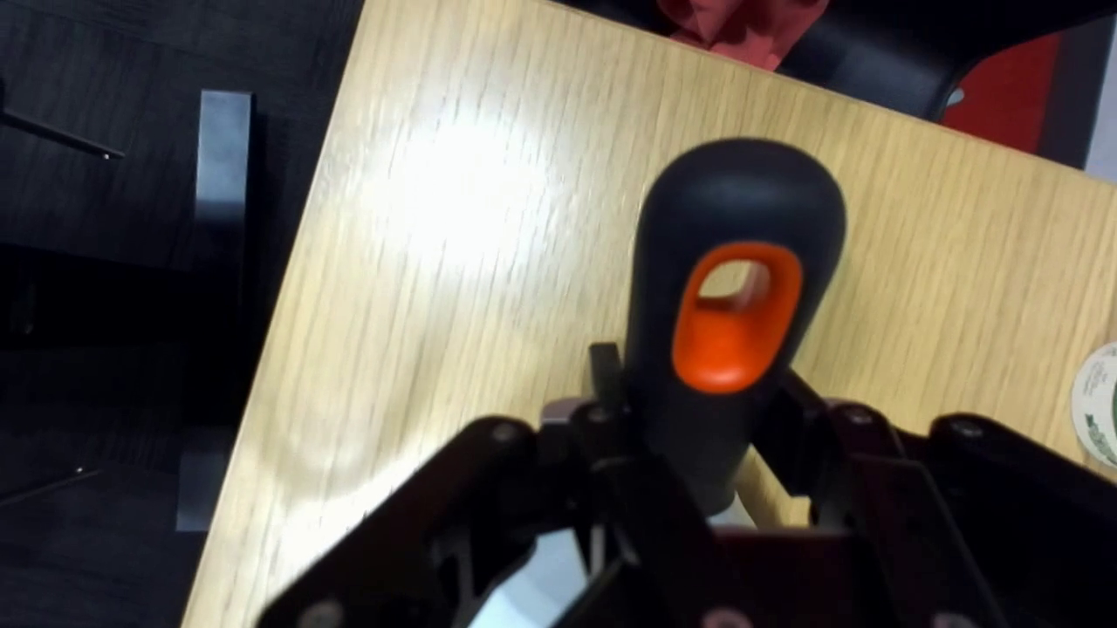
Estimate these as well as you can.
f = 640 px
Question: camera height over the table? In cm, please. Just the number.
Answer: 28.1

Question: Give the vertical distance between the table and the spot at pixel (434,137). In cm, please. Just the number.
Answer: 0.0

